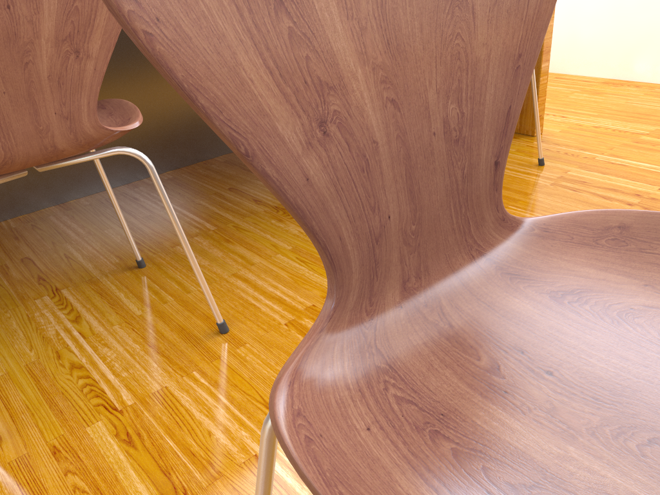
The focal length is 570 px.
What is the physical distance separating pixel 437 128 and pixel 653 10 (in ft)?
8.28

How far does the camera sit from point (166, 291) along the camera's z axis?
1200 millimetres

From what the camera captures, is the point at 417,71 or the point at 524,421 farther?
the point at 417,71

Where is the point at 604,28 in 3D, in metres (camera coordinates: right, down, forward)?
(1.23, -0.98, 2.55)

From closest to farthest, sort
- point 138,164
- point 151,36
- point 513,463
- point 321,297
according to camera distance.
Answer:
point 151,36, point 513,463, point 321,297, point 138,164

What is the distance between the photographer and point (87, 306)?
117 centimetres

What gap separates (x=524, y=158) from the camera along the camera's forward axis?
1.76 metres

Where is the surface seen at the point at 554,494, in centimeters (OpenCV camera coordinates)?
(11, 12, 27)

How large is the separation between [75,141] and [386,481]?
0.72m

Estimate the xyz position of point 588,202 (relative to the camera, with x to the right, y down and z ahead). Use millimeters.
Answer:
(651, -113, 1442)

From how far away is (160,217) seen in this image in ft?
5.10

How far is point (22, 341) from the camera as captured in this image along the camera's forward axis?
107cm

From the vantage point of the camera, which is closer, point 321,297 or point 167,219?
point 321,297

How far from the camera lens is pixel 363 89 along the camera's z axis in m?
0.35

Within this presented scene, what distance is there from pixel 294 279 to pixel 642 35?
2.12 metres

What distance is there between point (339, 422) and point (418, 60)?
238mm

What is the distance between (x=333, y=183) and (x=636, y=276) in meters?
0.26

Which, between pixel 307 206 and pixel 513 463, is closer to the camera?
pixel 513 463

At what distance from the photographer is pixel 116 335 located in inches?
42.1

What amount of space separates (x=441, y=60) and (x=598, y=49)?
261cm

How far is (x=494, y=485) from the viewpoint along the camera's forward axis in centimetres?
28

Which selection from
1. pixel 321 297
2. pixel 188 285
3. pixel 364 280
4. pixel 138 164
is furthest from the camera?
pixel 138 164

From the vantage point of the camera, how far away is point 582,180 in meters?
1.57
